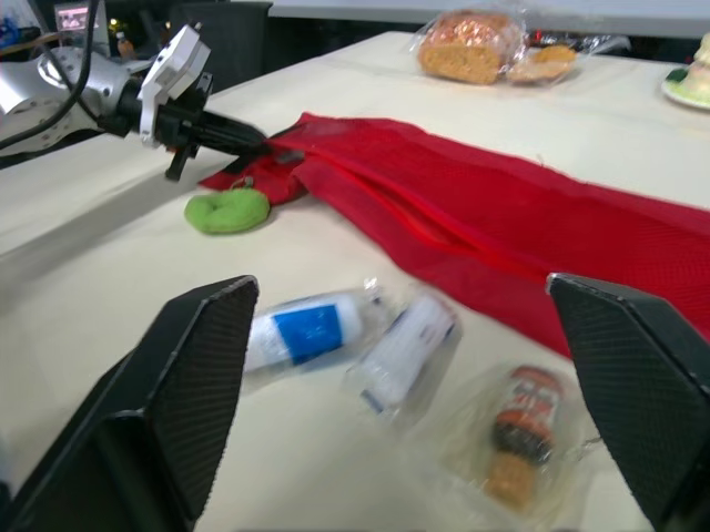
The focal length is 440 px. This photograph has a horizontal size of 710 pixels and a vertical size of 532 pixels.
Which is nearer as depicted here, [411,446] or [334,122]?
[411,446]

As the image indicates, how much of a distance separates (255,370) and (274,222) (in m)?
0.168

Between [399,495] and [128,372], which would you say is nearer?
[128,372]

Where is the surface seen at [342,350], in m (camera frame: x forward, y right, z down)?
(0.268, -0.008, 0.051)

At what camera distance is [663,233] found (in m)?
0.311

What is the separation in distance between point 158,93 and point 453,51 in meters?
0.446

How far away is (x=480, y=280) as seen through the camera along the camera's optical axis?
293 mm

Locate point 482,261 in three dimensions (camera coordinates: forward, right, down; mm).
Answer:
(307, 89, -5)

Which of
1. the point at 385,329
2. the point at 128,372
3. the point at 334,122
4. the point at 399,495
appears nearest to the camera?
the point at 128,372

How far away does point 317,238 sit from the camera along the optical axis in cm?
36.8

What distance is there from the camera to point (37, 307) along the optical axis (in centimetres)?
33.5

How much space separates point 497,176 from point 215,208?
0.837 ft

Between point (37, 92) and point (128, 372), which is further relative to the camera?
point (37, 92)

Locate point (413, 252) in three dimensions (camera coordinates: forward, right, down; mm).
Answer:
(327, 43, -11)

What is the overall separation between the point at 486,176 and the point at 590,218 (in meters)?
0.096

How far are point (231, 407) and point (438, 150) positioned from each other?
39.4 centimetres

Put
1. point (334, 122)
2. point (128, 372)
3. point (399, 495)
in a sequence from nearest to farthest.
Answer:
point (128, 372)
point (399, 495)
point (334, 122)

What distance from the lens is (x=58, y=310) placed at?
33.0 cm

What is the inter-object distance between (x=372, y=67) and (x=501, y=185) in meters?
0.512

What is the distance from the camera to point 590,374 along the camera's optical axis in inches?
3.37

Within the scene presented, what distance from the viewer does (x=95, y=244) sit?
15.65 inches

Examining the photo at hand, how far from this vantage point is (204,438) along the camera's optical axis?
71mm

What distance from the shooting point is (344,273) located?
32.8 cm
